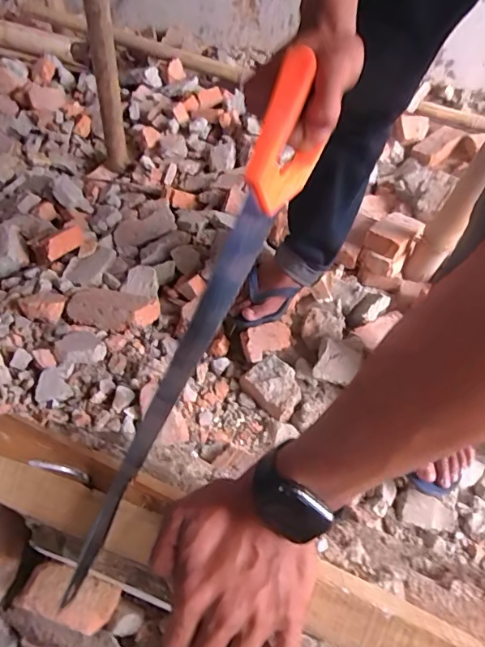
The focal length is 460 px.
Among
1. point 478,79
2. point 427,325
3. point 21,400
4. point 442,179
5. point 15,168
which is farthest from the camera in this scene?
point 478,79

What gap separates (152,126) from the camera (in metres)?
1.435

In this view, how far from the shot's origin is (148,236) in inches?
42.39

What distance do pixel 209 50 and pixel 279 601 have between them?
2047 mm

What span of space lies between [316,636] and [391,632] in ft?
0.168

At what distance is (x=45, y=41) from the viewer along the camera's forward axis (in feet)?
5.393

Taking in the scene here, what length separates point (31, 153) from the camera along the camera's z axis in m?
1.334

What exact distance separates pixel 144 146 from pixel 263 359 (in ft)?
2.977

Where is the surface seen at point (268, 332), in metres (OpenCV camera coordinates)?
(0.048, 0.016, 0.839)

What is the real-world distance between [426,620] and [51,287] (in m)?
0.842

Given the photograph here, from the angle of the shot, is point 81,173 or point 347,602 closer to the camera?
point 347,602

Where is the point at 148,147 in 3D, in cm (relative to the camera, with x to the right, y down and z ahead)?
(-27.8, -51.6, 134.8)

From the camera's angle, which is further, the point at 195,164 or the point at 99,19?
the point at 195,164

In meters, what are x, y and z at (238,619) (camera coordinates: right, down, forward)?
(-0.003, 0.187, 0.290)

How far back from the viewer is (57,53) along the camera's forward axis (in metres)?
1.648

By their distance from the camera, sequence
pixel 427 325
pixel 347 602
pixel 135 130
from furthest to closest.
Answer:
pixel 135 130 → pixel 347 602 → pixel 427 325

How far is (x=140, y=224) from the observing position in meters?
1.113

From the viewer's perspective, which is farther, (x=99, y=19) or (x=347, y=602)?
(x=99, y=19)

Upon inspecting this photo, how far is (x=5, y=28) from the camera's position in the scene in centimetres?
163.2

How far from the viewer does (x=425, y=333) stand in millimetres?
249

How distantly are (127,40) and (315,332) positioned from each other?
157.2 cm

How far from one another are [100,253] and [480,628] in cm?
91.6

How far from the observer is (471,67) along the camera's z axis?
159.6 cm
